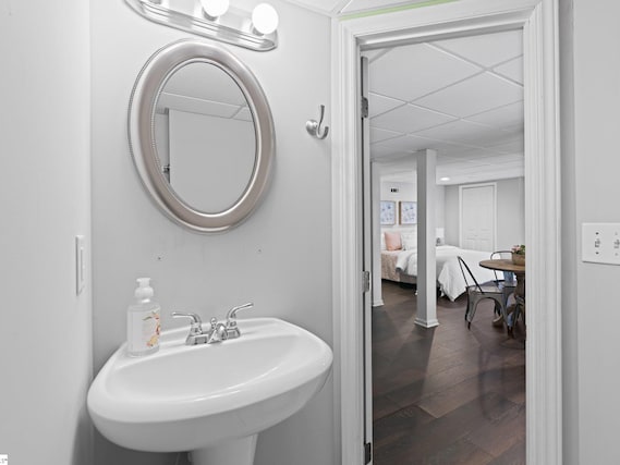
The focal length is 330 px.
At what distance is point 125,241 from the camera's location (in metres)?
1.09

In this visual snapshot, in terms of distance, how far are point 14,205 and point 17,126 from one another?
0.32 feet

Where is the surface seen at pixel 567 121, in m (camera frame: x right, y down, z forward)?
(0.84, -0.36, 1.05)

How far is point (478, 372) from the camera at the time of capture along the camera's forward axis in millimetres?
2745

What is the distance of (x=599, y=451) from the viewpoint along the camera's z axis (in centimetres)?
97

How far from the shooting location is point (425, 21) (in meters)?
1.26

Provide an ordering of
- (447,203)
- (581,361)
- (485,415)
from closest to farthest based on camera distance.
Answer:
(581,361), (485,415), (447,203)

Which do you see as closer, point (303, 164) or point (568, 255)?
point (568, 255)

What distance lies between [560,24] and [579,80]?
0.71ft

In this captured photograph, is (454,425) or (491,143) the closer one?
(454,425)

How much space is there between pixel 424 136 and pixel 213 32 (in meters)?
3.15

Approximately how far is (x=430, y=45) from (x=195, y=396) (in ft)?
6.54

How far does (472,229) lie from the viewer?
857 cm

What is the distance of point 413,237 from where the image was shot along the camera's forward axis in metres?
8.21

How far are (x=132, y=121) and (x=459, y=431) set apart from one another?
7.59 feet

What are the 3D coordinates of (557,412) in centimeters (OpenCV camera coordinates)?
(81, 59, 105)

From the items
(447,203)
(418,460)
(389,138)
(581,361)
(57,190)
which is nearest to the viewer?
(57,190)

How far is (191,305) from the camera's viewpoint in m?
1.18

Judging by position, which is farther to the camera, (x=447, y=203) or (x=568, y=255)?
(x=447, y=203)

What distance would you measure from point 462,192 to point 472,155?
4154 millimetres

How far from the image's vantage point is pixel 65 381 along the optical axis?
67 cm

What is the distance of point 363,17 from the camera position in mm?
1341

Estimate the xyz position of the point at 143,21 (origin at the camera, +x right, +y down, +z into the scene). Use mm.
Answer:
(-540, -688, 1107)
